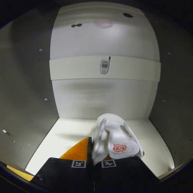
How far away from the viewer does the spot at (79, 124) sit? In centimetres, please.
27.6
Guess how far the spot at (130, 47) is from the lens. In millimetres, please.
204
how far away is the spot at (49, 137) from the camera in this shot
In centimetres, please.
20.6
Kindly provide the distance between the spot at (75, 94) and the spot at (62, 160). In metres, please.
0.229
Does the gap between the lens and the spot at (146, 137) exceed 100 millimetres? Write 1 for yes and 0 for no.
1
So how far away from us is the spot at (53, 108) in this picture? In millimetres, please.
271
